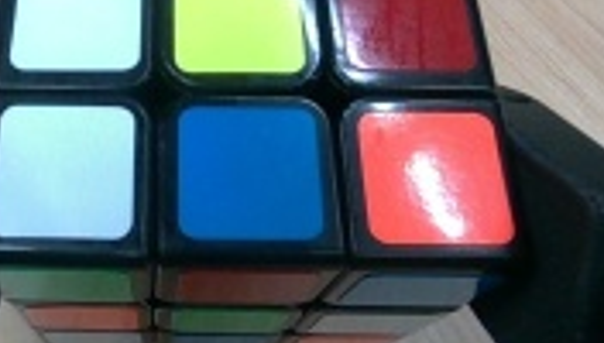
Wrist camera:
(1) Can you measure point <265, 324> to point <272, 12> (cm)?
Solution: 3.7 centimeters
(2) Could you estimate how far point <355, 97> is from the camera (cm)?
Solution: 7.6 centimeters
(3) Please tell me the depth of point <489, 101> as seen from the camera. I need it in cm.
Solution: 7.7 centimeters
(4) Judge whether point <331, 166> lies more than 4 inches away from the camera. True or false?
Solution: False
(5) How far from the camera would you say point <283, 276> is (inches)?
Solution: 2.8 inches
